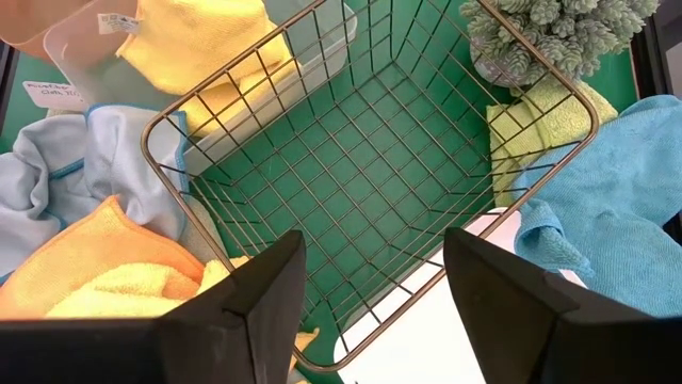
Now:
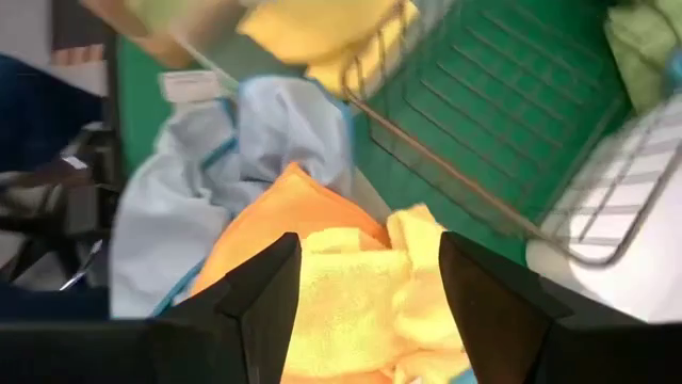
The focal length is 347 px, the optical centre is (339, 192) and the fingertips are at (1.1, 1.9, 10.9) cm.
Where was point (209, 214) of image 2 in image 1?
[28, 228]
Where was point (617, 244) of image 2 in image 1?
[351, 350]
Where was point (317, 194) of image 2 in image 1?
[129, 230]
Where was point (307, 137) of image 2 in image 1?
[127, 175]
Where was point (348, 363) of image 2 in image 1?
out of view
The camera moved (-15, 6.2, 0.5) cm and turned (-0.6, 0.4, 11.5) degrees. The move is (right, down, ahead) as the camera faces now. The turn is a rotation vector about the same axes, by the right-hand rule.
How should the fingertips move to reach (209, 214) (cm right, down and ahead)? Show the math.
Match in image 1: (28, 228)
Lens distortion: small
With the camera's turn undone = (28, 228) rotated by (0.6, -0.4, -11.5) degrees = (37, 286)
Parallax in x = 37 − 209 = -172 px
Pixels from centre = 37 − 339 = -302 px
Depth = (focal length × move right − pixels from centre × move ahead) / parallax = (347 × (-15) − (-302) × 0.5) / (-172) = (-5205 − (-151)) / (-172) = -5054 / (-172) = 29.4 cm
Right of the camera = (x − centre x) × depth / focal length = (209 − 339) × 29.4 / 347 = -11.0 cm
Down from the camera = (y − centre y) × depth / focal length = (214 − 192) × 29.4 / 347 = 1.9 cm
Offset = (right, down, depth) − fingertips = (-11.0, 1.9, 29.4) − (1.1, 1.9, 10.9) = (-12.1, 0.0, 18.5) cm
Between the fingers? no
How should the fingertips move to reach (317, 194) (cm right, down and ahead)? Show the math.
Match in image 1: (129, 230)
Lens distortion: small
With the camera's turn undone = (129, 230) rotated by (0.6, -0.4, -11.5) degrees = (138, 268)
Parallax in x = 138 − 317 = -179 px
Pixels from centre = 138 − 339 = -201 px
Depth = (focal length × move right − pixels from centre × move ahead) / parallax = (347 × (-15) − (-201) × 0.5) / (-179) = (-5205 − (-100.5)) / (-179) = -5104.5 / (-179) = 28.5 cm
Right of the camera = (x − centre x) × depth / focal length = (317 − 339) × 28.5 / 347 = -1.8 cm
Down from the camera = (y − centre y) × depth / focal length = (194 − 192) × 28.5 / 347 = 0.2 cm
Offset = (right, down, depth) − fingertips = (-1.8, 0.2, 28.5) − (1.1, 1.9, 10.9) = (-2.9, -1.7, 17.6) cm
Between the fingers? no
